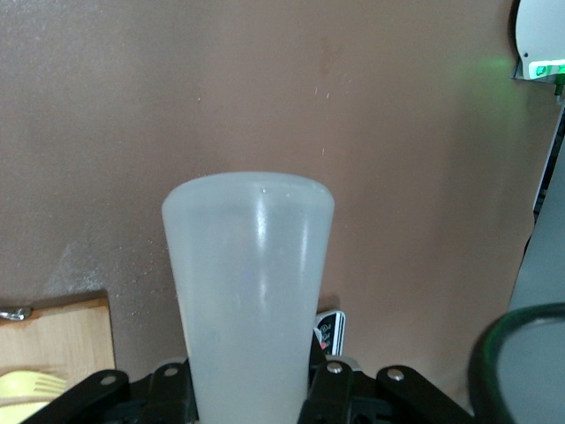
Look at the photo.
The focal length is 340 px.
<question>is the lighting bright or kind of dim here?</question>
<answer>kind of dim</answer>
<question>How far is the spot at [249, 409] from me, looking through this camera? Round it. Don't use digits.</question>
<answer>eleven centimetres</answer>
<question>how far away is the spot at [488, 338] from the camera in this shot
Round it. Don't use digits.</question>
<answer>seventeen centimetres</answer>
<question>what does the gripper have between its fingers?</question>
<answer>a cloudy white plastic container</answer>
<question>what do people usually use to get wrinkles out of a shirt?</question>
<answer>an iron or a steamer</answer>
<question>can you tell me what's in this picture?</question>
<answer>a cloudy white plastic container sits between black gripper fingers over a brownish surface, with a wooden board and a pale yellow fork at the lower left and a device with a green light at the upper right.</answer>
